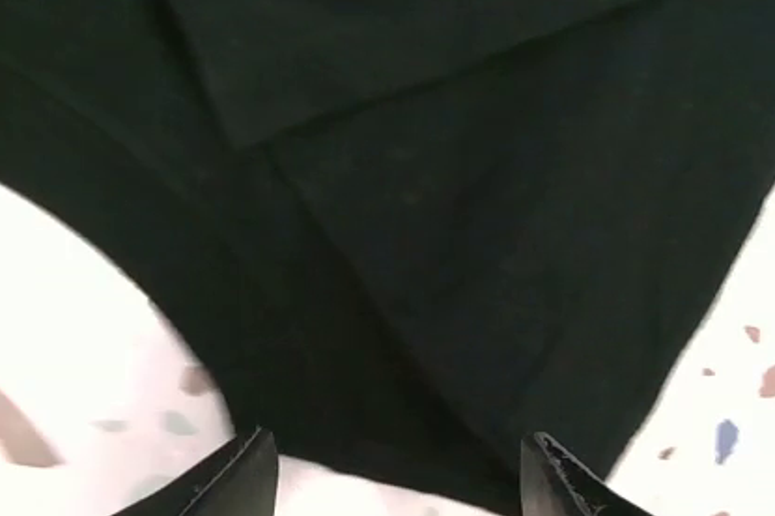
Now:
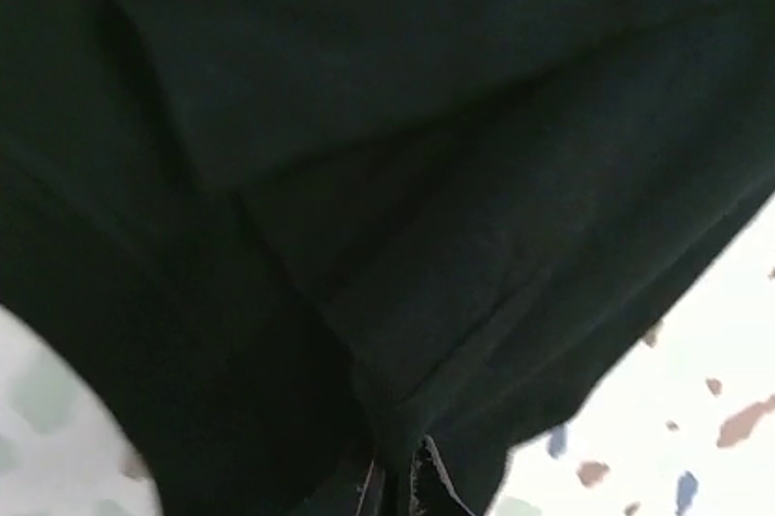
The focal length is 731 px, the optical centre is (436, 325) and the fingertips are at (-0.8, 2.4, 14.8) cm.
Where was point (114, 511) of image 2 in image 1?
[179, 421]
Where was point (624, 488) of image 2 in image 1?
[658, 432]
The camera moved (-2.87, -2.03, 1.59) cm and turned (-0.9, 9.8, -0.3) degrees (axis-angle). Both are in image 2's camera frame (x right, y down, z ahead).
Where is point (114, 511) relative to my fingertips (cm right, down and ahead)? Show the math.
Same point in image 1: (179, 421)
Lens distortion: small
With the camera's turn undone = (179, 421) rotated by (0.9, -9.8, 0.3) degrees = (28, 415)
Shift in y = 415 - 511 = -96 px
Pixels from centre = 415 - 325 = 90 px
Depth = (focal length × move down - pixels from centre × move ahead) / shift = (731 × (-2.03) - 90 × 1.59) / (-96) = (-1483.93 - 143.1) / (-96) = -1627.03 / (-96) = 16.9 cm
Right of the camera = (x - centre x) × depth / focal length = (114 - 436) × 16.9 / 731 = -7.4 cm
Down from the camera = (y - centre y) × depth / focal length = (511 - 325) × 16.9 / 731 = 4.3 cm
Offset = (right, down, depth) - fingertips = (-7.4, 4.3, 16.9) - (-0.8, 2.4, 14.8) = (-6.6, 1.9, 2.1) cm
Between the fingers? no
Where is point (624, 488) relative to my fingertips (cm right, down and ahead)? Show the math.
Same point in image 1: (658, 432)
Lens distortion: small
With the camera's turn undone = (658, 432) rotated by (0.9, -9.8, 0.3) degrees = (526, 417)
Shift in x = 526 - 624 = -98 px
Pixels from centre = 526 - 436 = 90 px
Depth = (focal length × move right - pixels from centre × move ahead) / shift = (731 × (-2.87) - 90 × 1.59) / (-98) = (-2097.97 - 143.1) / (-98) = -2241.07 / (-98) = 22.9 cm
Right of the camera = (x - centre x) × depth / focal length = (624 - 436) × 22.9 / 731 = 5.9 cm
Down from the camera = (y - centre y) × depth / focal length = (488 - 325) × 22.9 / 731 = 5.1 cm
Offset = (right, down, depth) - fingertips = (5.9, 5.1, 22.9) - (-0.8, 2.4, 14.8) = (6.7, 2.7, 8.1) cm
Between the fingers? no
